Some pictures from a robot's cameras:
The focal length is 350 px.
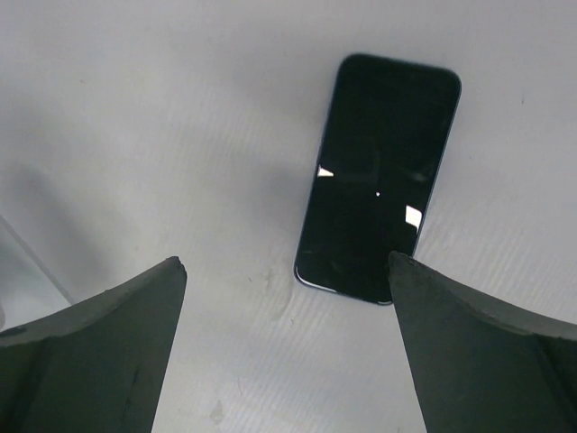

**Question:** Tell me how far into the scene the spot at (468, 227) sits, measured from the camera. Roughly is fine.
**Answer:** 215 mm, roughly.

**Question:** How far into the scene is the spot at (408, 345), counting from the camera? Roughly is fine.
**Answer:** Its depth is about 128 mm.

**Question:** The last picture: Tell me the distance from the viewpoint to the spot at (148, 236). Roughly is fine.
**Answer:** 247 mm or so.

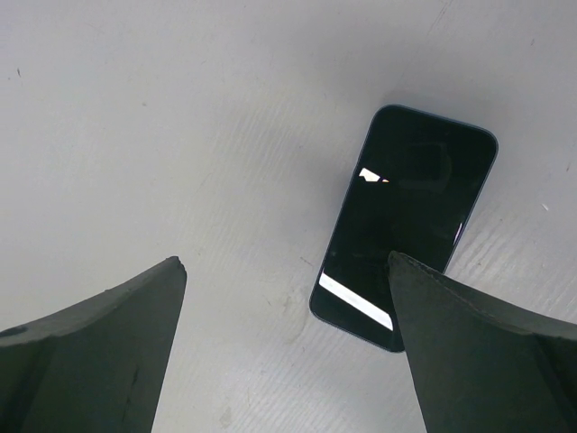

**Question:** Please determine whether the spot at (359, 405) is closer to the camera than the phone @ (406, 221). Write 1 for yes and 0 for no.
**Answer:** 0

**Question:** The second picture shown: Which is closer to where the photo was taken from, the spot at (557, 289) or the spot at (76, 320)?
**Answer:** The spot at (76, 320) is the nearer one.

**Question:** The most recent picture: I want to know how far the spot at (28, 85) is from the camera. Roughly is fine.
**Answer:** About 301 mm.

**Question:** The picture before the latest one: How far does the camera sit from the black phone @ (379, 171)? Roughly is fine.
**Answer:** I'd say 211 mm.

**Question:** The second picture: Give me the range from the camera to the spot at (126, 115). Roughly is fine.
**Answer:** Roughly 273 mm from the viewpoint.

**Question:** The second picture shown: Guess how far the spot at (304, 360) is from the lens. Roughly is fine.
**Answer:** Approximately 253 mm.

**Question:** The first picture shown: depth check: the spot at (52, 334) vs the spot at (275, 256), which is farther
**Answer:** Probably the spot at (275, 256).

